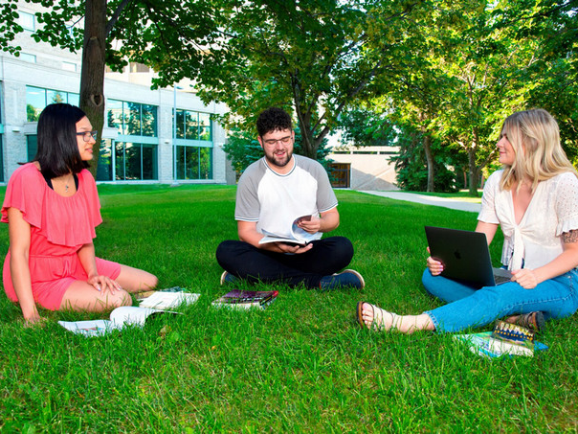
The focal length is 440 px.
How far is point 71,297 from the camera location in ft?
10.6

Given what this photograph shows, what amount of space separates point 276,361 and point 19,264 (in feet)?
6.31

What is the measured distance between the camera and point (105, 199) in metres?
17.6

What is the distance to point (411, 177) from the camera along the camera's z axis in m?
35.9

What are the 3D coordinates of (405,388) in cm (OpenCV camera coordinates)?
(55, 81, 206)

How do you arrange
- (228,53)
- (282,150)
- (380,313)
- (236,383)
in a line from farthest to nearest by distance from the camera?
1. (228,53)
2. (282,150)
3. (380,313)
4. (236,383)

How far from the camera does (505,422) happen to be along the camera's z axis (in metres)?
1.88

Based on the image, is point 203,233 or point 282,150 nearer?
point 282,150

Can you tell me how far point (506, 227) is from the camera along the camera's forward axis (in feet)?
10.7

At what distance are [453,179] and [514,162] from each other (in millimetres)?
31734

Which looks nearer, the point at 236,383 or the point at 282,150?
the point at 236,383

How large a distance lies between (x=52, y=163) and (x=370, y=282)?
2.89 m

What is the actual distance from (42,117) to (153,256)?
2.70m

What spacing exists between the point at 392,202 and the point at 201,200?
7.42 metres

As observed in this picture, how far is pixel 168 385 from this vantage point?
85.5 inches

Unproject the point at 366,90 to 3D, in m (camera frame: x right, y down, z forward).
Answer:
(2.00, -3.24, 11.20)

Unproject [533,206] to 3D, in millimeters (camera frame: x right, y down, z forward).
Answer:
(1718, -74, 3080)

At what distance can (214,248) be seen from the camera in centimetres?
605

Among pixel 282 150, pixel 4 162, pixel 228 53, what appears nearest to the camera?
pixel 282 150

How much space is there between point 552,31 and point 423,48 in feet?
8.91

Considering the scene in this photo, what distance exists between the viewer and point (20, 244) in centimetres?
302

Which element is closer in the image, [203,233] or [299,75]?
[203,233]

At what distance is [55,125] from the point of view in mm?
3142
